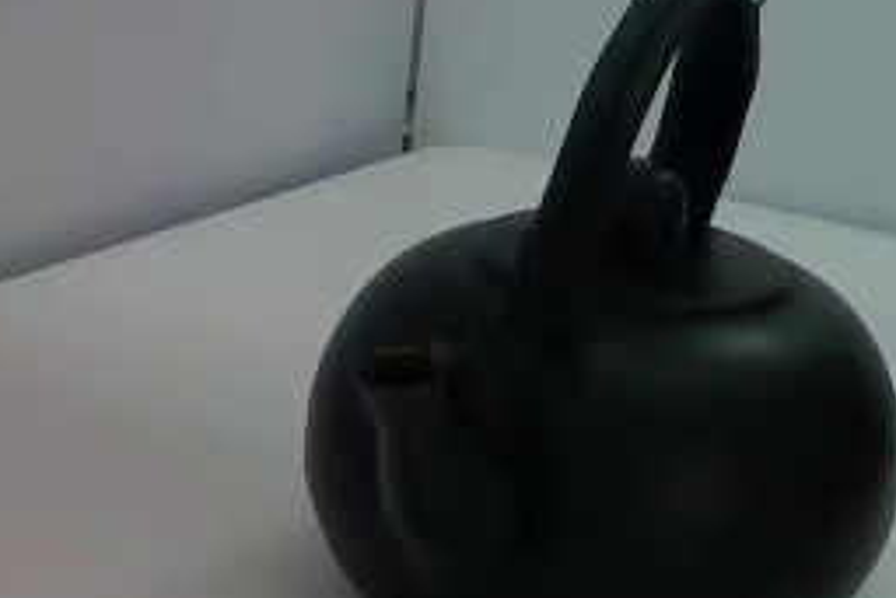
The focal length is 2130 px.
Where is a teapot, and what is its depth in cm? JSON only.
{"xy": [610, 449], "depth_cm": 42.3}
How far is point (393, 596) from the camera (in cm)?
44.5
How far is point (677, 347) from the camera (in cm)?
43.6
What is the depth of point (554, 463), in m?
0.420
